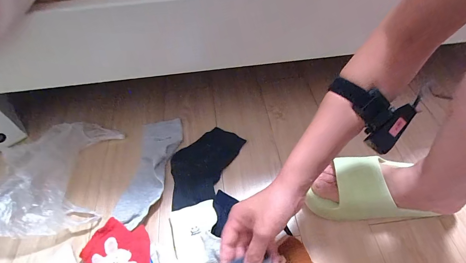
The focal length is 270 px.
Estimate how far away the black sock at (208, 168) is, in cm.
55.3
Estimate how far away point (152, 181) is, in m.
0.527
